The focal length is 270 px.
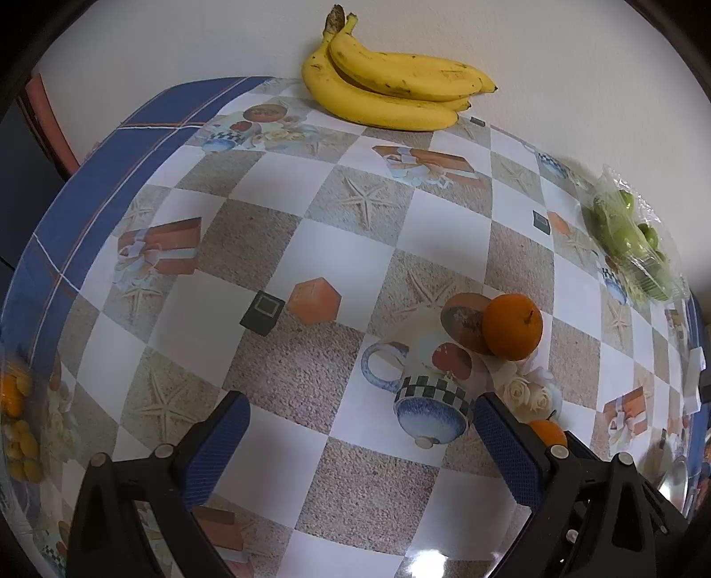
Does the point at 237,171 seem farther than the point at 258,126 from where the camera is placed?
No

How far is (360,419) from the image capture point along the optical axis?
141 millimetres

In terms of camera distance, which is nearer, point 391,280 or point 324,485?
point 324,485

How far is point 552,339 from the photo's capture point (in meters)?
0.167

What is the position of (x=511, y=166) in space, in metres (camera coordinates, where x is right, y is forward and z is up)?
(0.165, 0.234, 0.160)

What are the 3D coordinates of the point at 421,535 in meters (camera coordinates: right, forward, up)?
(0.036, 0.118, -0.131)

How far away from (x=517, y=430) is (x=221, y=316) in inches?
6.44

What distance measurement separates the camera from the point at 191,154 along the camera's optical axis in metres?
0.202

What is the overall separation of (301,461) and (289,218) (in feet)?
0.512

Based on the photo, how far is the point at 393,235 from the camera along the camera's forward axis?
0.595ft

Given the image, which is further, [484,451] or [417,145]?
[417,145]

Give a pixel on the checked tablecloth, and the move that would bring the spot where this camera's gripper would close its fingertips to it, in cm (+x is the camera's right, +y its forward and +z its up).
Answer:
(285, 249), offset (-4.9, 4.0, 7.6)

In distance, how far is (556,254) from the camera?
194 millimetres

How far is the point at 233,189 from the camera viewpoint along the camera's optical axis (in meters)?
0.186

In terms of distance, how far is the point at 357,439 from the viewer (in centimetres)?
13.7

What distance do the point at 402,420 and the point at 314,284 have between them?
95mm

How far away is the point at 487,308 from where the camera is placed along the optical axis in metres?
0.151

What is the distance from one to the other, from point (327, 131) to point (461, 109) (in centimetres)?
18.0
